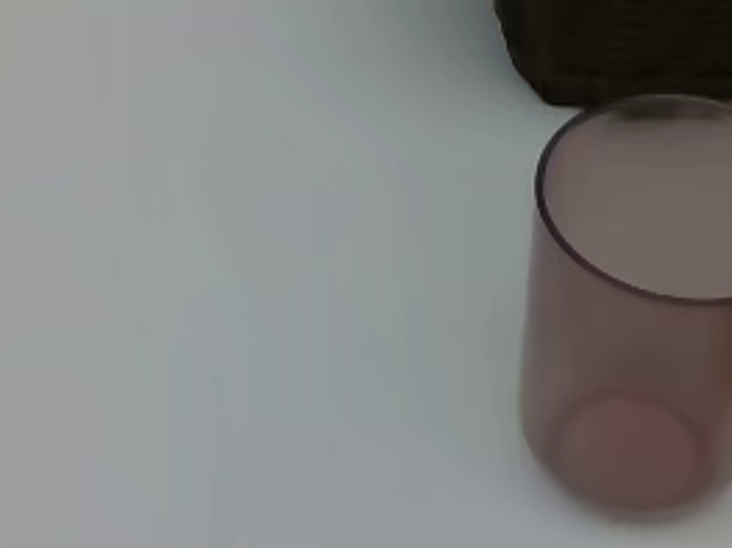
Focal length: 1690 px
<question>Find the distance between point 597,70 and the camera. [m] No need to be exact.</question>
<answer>The depth is 0.54 m.</answer>
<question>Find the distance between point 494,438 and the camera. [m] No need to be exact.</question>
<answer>The depth is 0.47 m.</answer>
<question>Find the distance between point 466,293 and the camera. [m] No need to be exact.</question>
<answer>The depth is 0.51 m.</answer>
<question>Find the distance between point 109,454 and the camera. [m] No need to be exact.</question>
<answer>The depth is 0.47 m.</answer>
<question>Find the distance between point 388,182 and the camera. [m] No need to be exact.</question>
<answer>The depth is 0.54 m.</answer>
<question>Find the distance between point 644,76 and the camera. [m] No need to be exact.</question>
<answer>The depth is 0.54 m.</answer>
